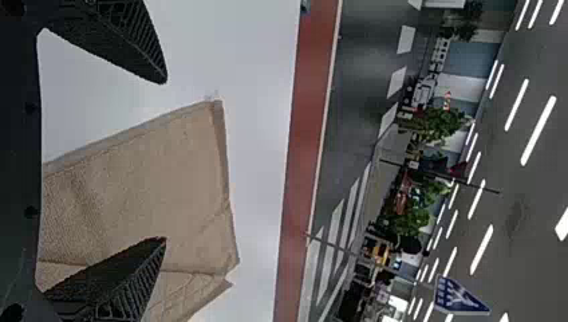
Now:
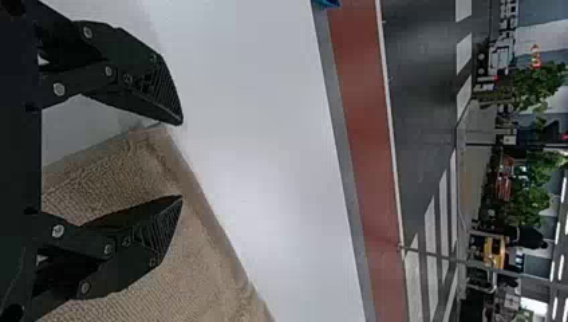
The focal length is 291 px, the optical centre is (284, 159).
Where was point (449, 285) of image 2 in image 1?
[338, 276]
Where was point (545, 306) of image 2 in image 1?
[406, 304]
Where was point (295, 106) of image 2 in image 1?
[277, 103]
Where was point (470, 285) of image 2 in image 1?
[355, 279]
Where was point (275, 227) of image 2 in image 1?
[250, 171]
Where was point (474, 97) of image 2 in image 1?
[396, 121]
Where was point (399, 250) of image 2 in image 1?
[306, 237]
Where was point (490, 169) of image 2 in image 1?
[394, 186]
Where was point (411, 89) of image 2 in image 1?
[348, 101]
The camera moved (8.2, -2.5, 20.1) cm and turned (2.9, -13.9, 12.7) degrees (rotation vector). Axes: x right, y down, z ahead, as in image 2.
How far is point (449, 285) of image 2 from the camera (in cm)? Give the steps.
Match in image 1: (338, 276)
Lens distortion: small
With the camera's turn undone = (338, 276) rotated by (-2.9, 13.9, -12.7) degrees = (448, 280)
Shift in y = 280 - 285 = -5 px, too small to triangulate
Estimated depth: about 612.6 cm
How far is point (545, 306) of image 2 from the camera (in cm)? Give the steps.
Match in image 1: (406, 304)
Lens distortion: small
With the camera's turn undone = (406, 304) rotated by (-2.9, 13.9, -12.7) degrees = (544, 304)
Shift in y = 304 - 306 = -2 px, too small to triangulate
Estimated depth: about 933.8 cm
